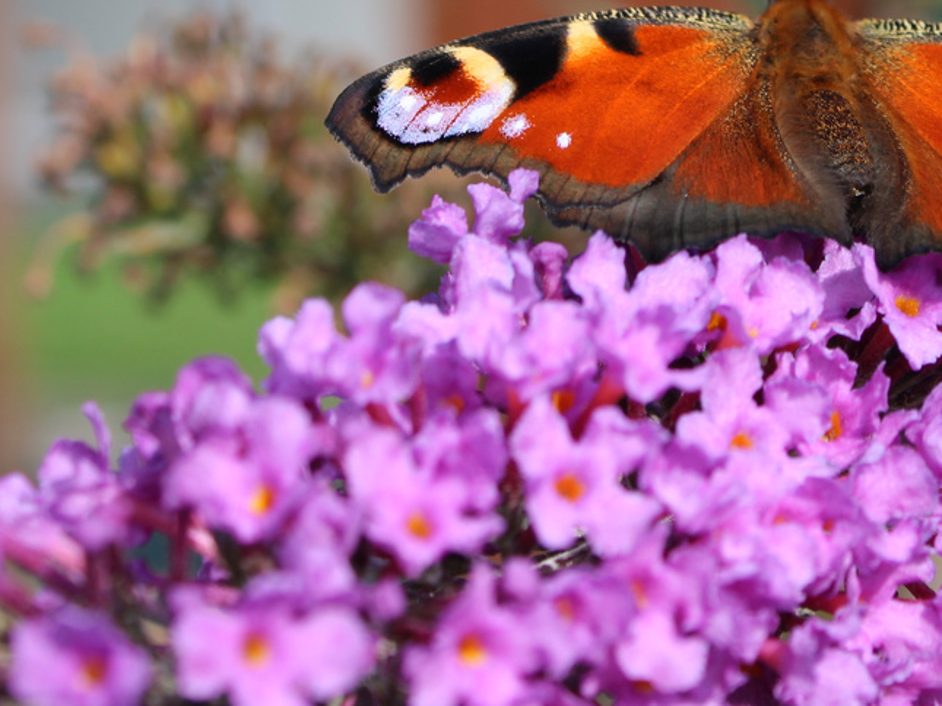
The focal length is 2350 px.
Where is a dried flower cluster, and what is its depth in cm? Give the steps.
Position in the image: (219, 167)
Edge pixels: (54, 101), (427, 276)
Size in pixels = sqrt((427 - 54)^2 + (276 - 101)^2) = 412 px
True size: about 3.1 cm
Depth = focal length * true size / size in pixels = 2350 * 3.1 / 412 = 17.7 cm
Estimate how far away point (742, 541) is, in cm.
12.2
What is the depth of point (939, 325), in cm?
13.4
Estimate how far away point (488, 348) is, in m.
0.126
